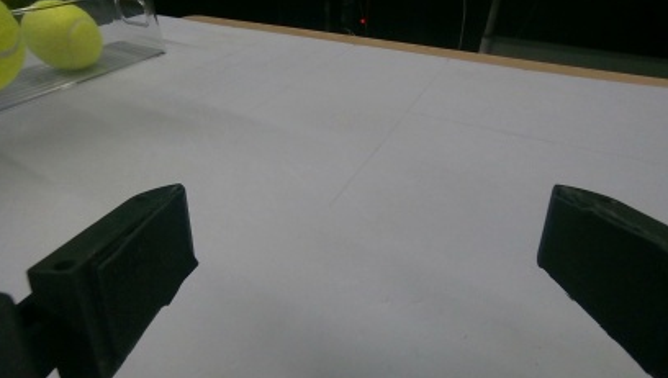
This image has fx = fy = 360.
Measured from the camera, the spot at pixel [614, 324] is 0.07 meters away.
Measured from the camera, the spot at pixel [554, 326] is 0.15 meters away.
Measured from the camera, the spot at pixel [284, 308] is 0.15 meters away.
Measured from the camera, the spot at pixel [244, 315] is 0.15 meters away.
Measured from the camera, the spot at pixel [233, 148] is 0.26 meters away.
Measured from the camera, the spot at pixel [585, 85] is 0.34 meters away.
